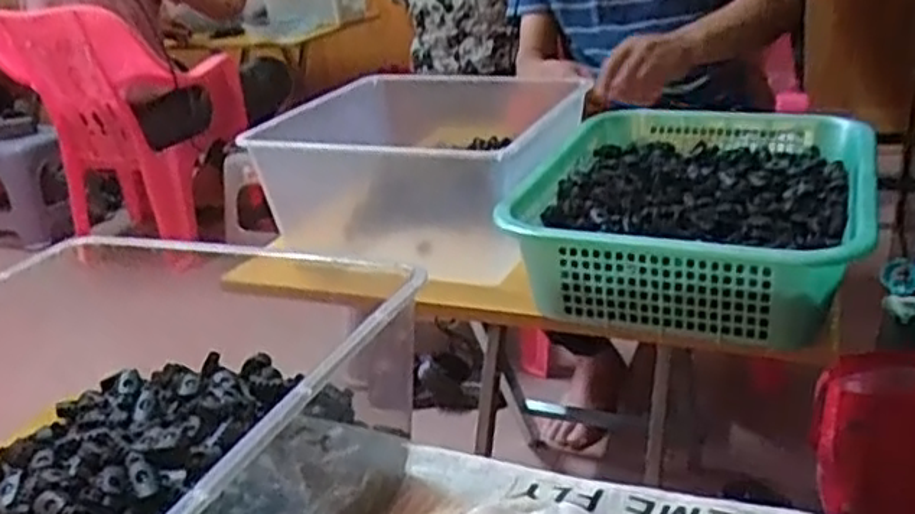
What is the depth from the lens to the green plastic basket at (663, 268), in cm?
83.9
